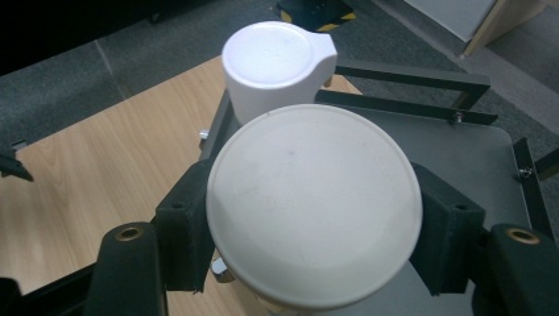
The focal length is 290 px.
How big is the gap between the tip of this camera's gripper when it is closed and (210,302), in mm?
329

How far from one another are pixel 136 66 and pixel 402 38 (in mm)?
1449

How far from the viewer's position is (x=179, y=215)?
0.07 m

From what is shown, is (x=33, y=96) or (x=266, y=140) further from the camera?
(x=33, y=96)

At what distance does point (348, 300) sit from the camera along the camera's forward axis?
0.240ft

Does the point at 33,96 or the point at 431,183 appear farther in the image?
the point at 33,96

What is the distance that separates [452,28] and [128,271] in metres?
1.83

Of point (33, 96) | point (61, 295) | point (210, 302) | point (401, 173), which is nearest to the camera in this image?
point (61, 295)

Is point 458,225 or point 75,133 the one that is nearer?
point 458,225

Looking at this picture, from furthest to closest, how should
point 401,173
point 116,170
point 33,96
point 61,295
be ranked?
1. point 33,96
2. point 116,170
3. point 401,173
4. point 61,295

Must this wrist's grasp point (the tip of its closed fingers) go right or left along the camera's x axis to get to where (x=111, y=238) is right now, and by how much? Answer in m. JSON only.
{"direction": "left", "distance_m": 0.049}

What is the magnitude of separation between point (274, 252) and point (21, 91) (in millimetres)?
1868

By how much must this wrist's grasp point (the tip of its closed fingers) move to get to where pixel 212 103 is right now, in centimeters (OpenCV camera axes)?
(-13.6, -11.2, 44.0)

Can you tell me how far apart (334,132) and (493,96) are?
1.68 metres

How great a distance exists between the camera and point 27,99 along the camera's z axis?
137.7 centimetres

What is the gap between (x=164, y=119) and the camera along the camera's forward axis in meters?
0.54

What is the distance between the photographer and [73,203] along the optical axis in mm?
458

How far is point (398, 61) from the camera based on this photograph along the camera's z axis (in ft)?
5.01

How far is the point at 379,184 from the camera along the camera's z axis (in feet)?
0.29

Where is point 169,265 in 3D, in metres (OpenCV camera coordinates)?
(-0.029, 0.029, 0.076)

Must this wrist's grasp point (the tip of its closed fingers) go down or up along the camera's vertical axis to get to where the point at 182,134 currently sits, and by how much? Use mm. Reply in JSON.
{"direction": "up", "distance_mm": 48}

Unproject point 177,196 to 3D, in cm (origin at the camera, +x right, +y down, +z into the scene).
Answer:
(-2.8, 1.1, 8.0)

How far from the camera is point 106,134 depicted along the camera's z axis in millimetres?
525

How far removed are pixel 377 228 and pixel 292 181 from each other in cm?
2.8

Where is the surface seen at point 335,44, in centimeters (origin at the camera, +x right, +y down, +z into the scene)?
(31.7, -64.1, 160.7)

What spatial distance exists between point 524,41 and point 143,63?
2.05 m

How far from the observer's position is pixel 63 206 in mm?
456
